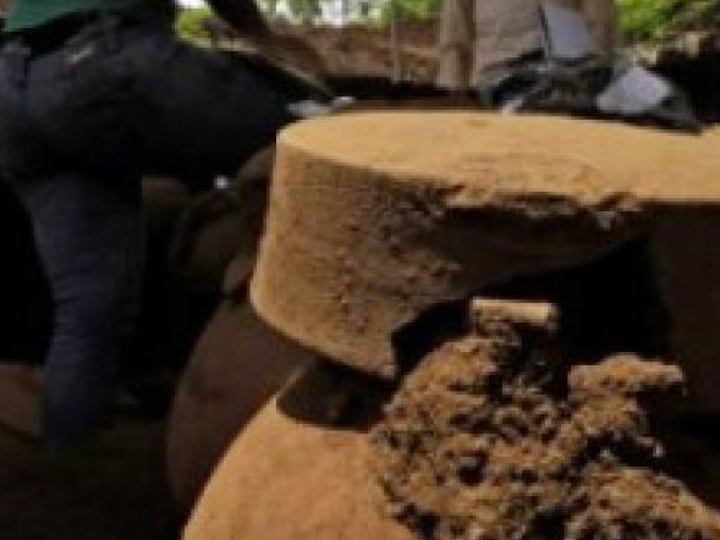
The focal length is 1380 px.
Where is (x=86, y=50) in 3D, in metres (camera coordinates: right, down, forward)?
(-0.58, -0.47, 2.91)

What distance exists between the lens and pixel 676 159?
1.65m

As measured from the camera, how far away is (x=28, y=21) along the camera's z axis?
3.02 m

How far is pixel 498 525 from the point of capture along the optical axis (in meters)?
1.39

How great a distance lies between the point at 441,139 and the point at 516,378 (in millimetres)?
348

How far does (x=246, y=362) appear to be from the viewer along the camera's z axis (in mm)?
2324

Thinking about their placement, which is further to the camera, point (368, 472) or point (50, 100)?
point (50, 100)

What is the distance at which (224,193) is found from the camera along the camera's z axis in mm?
3959

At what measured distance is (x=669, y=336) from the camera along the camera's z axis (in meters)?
1.47

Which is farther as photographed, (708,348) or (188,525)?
(188,525)

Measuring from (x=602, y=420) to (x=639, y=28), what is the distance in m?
9.69

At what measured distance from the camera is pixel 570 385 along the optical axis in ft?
4.76

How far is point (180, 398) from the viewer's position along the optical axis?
2.48 metres

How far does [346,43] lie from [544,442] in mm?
9584

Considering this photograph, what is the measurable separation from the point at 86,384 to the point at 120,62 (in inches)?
28.7

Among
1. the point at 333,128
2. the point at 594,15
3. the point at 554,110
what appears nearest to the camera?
the point at 333,128

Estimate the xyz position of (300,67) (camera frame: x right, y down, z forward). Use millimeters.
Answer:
(-133, -449, 3054)

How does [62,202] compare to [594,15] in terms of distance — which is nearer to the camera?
[62,202]

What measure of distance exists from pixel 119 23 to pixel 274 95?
1.21ft

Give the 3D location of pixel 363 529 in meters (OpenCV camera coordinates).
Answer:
(0.00, 0.27, 1.46)

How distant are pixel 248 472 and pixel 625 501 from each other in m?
0.48

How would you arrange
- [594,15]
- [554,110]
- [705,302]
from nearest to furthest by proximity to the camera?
[705,302]
[554,110]
[594,15]

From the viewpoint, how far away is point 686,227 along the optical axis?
1.45 m
